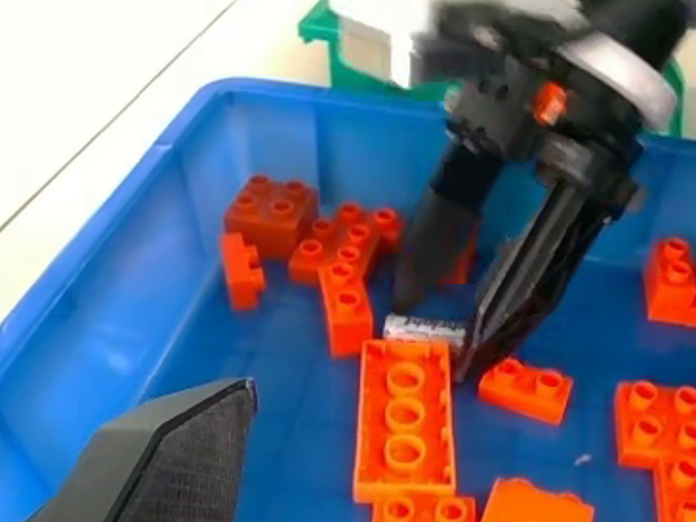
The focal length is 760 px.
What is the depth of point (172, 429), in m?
0.077
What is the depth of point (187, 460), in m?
0.079
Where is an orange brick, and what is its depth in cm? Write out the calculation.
Position in the image: (534, 393)
Endpoints: (484, 374), (567, 402)
Span in pixels = sqrt((567 - 484)^2 + (402 - 374)^2) = 88 px
Physical span ≈ 3.0 cm
Distance from the camera = focal length * physical span / span in pixels = 760 * 3.0 / 88 = 25.9 cm
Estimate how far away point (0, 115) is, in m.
0.403
